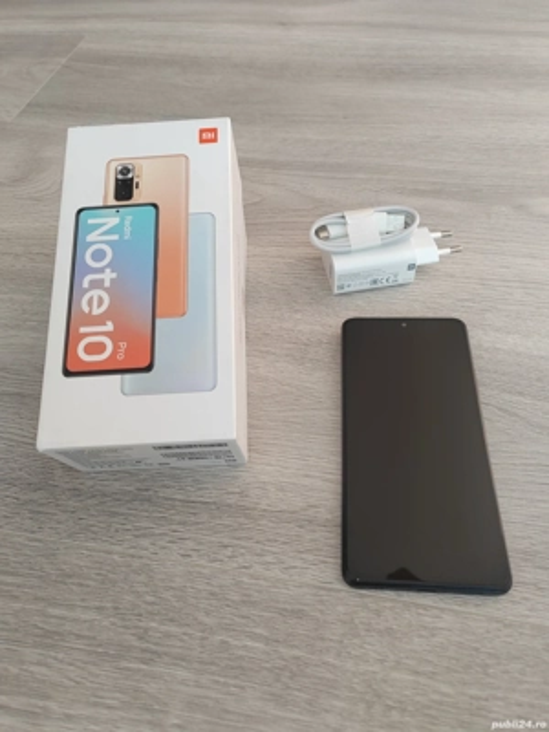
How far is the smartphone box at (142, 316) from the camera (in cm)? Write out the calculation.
Edges: (137, 123), (135, 469)
True size ≈ 18.8 cm
Size in the image = sqrt((137 - 135)^2 + (469 - 123)^2) = 346 px
Focal length ≈ 570 px
Depth = focal length * true size / size in the image = 570 * 18.8 / 346 = 31.0 cm
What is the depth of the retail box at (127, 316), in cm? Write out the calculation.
Edges: (141, 122), (141, 469)
True size ≈ 18.8 cm
Size in the image = 469 - 122 = 347 px
Depth = focal length * true size / size in the image = 570 * 18.8 / 347 = 30.9 cm
